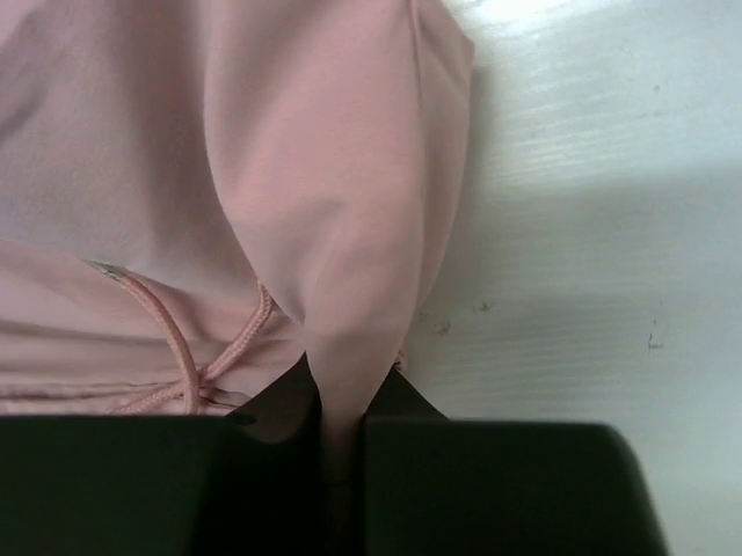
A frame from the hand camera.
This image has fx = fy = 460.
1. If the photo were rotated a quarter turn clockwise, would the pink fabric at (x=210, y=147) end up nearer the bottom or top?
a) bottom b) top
b
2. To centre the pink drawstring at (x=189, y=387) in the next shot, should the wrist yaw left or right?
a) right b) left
b
